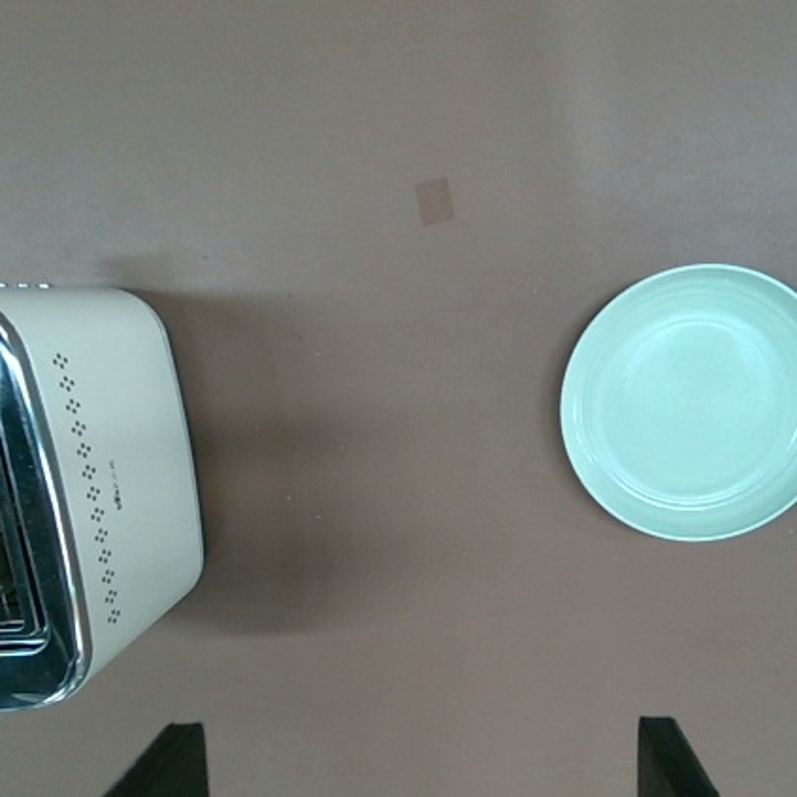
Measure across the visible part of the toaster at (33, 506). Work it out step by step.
Actual size ~ 25.2 cm
Opposite edges: (33, 285), (33, 707)
Size in the image = 707 - 285 = 422 px
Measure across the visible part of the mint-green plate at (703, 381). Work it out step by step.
Actual size ~ 19.8 cm
Opposite edges: (701, 266), (701, 539)
Size in the image = 539 - 266 = 273 px
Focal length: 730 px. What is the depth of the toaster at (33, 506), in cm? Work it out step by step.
Depth = focal length * actual size / size in the image = 730 * 25.2 / 422 = 43.6 cm
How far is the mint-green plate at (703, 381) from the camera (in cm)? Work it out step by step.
Depth = focal length * actual size / size in the image = 730 * 19.8 / 273 = 52.9 cm
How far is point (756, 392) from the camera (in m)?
0.528
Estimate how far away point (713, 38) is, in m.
0.484
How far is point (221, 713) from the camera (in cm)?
62.7
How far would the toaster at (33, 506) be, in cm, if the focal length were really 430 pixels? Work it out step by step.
Depth = focal length * actual size / size in the image = 430 * 25.2 / 422 = 25.7 cm
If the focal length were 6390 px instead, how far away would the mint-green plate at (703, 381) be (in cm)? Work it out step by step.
Depth = focal length * actual size / size in the image = 6390 * 19.8 / 273 = 463.5 cm
